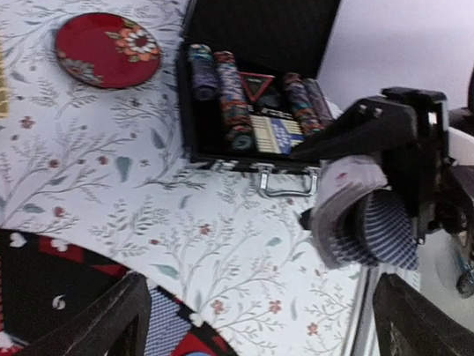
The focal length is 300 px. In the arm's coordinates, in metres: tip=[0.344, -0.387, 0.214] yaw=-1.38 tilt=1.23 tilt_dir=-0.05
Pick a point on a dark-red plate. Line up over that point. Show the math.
Dark-red plate: at (103, 49)
Where the gripper would land: (138, 321)
Offset right in the image ~ -0.136 m
Offset up in the image ~ 0.313 m
Image right, in the arm's axes = (cos(yaw), sin(yaw)) = (cos(-1.38), sin(-1.38)) = (0.190, -0.982)
Image up, in the arm's axes = (-sin(yaw), cos(yaw)) = (0.982, 0.190)
Move = offset right * image right + offset up * image up = -0.136 * (0.190, -0.982) + 0.313 * (0.982, 0.190) = (0.282, 0.193) m
Goal = tip + move = (0.344, -0.387) + (0.282, 0.193) = (0.626, -0.194) m
Length of the move = sqrt(0.282**2 + 0.193**2) = 0.342 m
Lined up before moving (within 0.02 m)? 0.342 >= 0.02, so no
